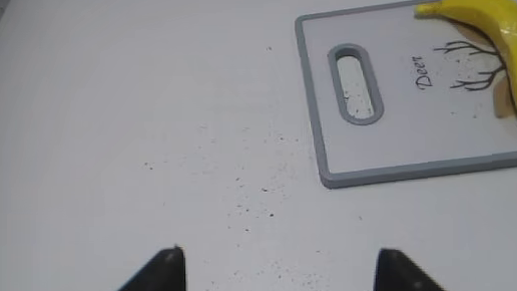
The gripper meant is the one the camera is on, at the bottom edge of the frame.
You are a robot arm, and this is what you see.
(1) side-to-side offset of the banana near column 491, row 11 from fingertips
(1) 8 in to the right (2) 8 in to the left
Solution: 1
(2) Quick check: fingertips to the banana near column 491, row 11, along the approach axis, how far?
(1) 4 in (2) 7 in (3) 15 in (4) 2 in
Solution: 3
